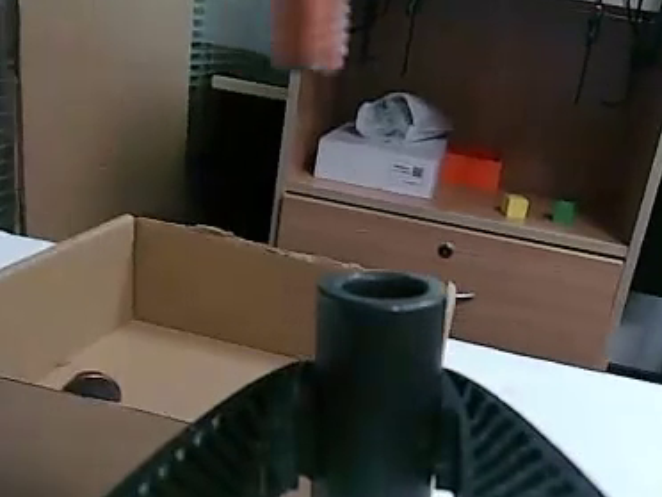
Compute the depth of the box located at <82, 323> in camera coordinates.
34.5 centimetres
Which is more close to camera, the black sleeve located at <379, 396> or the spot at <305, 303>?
the black sleeve located at <379, 396>
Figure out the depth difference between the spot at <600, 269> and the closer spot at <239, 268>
75.1 centimetres
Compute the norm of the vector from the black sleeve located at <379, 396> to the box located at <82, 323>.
25.5 centimetres
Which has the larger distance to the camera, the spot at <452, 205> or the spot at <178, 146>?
the spot at <178, 146>
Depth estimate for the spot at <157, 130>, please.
148.7 centimetres
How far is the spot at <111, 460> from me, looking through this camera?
22.1 centimetres
